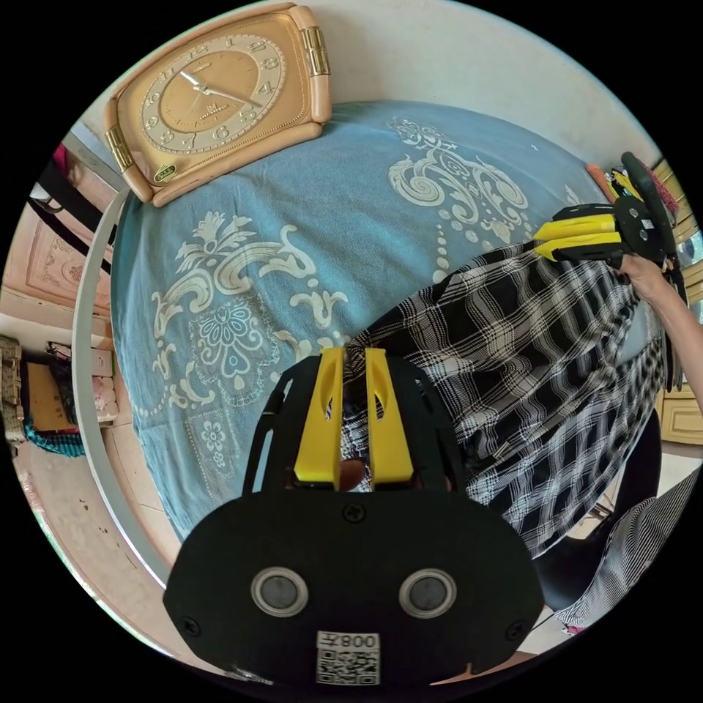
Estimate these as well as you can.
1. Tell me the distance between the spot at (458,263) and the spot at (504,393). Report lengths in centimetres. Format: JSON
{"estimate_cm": 17.0}
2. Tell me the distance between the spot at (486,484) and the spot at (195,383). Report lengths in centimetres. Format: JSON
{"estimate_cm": 39.0}
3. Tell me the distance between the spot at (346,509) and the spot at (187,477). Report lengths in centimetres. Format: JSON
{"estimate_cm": 32.1}
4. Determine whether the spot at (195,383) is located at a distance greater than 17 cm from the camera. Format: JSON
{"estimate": true}
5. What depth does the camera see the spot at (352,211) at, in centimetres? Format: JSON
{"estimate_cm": 23.1}
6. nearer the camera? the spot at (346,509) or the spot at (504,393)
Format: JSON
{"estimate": "spot at (346,509)"}
